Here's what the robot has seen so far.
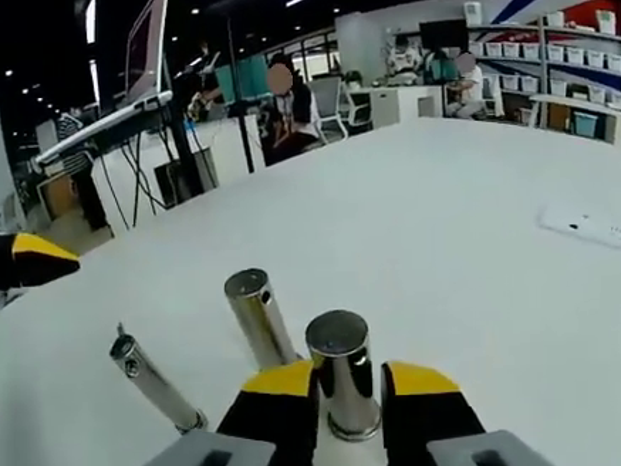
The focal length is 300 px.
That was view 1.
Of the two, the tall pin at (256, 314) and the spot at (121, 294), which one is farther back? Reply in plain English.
The spot at (121, 294), by depth.
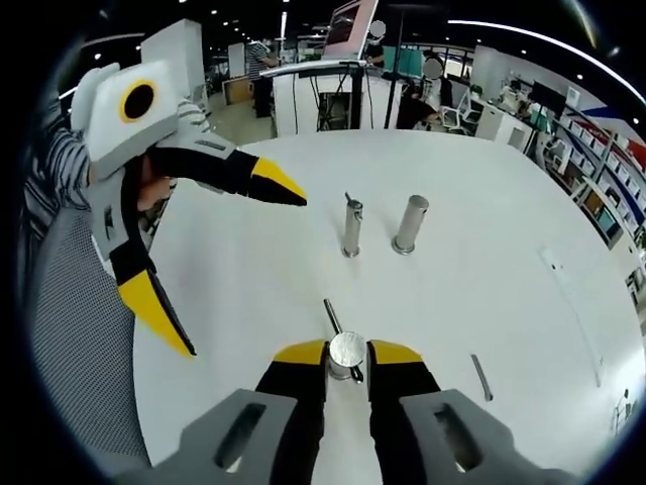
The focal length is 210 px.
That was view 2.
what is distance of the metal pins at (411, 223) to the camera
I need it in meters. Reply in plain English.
Approximately 0.2 m.
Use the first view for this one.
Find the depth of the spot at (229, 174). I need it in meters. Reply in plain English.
About 2.0 m.
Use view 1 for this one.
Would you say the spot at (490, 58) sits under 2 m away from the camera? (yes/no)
No.
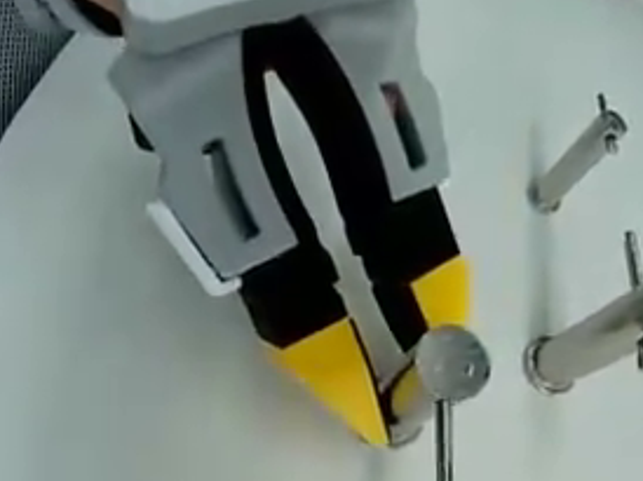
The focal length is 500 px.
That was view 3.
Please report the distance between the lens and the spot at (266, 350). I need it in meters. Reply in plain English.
0.2 m from the camera.
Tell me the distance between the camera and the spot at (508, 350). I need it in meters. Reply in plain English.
Its depth is about 0.2 m.
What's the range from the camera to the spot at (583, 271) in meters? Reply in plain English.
0.2 m.
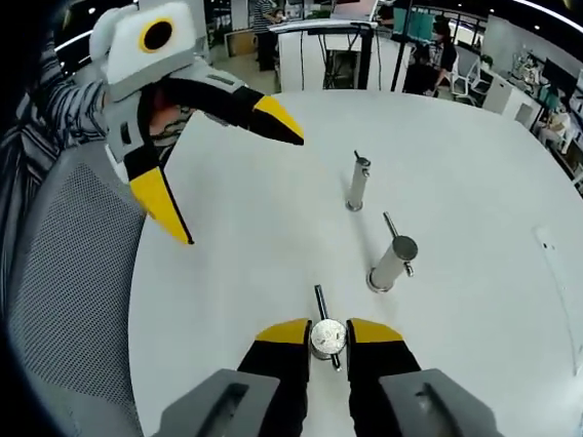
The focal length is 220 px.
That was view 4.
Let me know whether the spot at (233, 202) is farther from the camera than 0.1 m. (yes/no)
Yes.
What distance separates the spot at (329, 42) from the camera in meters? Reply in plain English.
Its depth is about 1.4 m.
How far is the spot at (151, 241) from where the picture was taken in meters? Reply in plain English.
It's 0.2 m away.
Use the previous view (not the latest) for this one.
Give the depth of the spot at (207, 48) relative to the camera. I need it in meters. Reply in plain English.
It's about 0.1 m away.
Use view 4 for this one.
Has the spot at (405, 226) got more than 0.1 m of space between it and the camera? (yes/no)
Yes.
